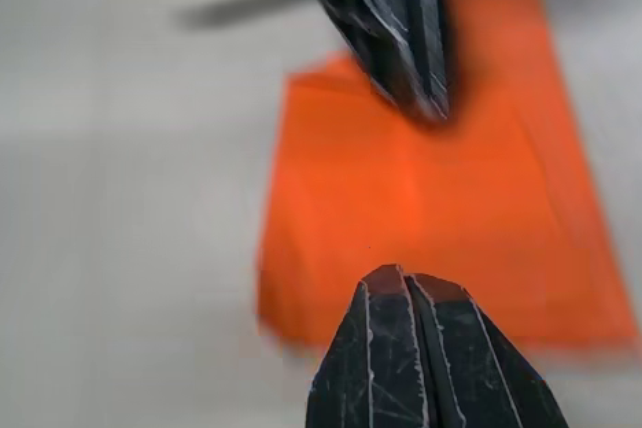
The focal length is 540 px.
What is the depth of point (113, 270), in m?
0.10
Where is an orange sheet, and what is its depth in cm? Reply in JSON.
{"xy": [482, 205], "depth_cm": 11.1}
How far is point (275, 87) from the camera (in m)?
0.13
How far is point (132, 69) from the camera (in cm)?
12.9
